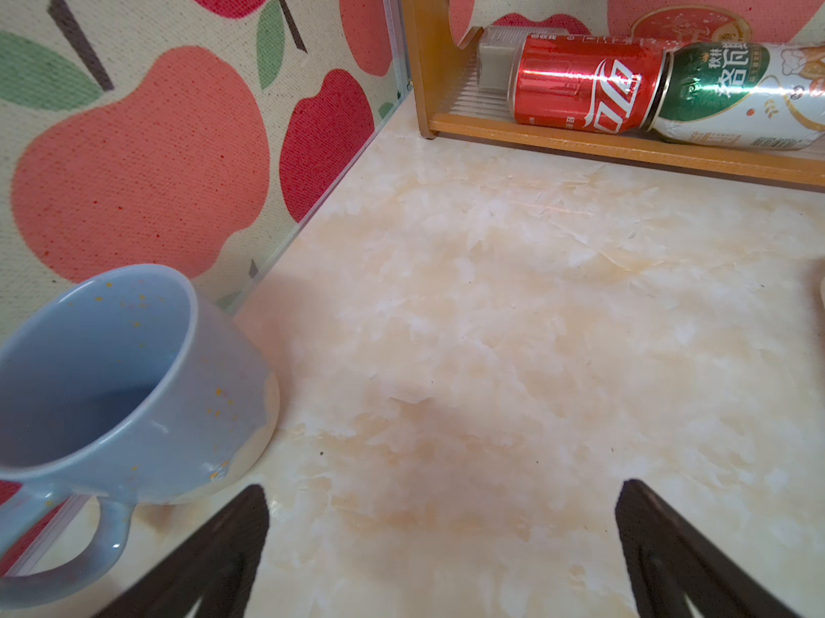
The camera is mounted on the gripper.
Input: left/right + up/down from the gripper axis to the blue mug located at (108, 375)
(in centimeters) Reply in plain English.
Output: It's 17.5 centimetres left and 2.8 centimetres down in the gripper's frame.
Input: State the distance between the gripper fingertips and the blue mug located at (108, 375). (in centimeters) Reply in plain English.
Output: 19.7 centimetres away.
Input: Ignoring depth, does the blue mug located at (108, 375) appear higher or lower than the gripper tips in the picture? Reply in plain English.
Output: In the picture, the blue mug located at (108, 375) appears higher than the gripper tips.
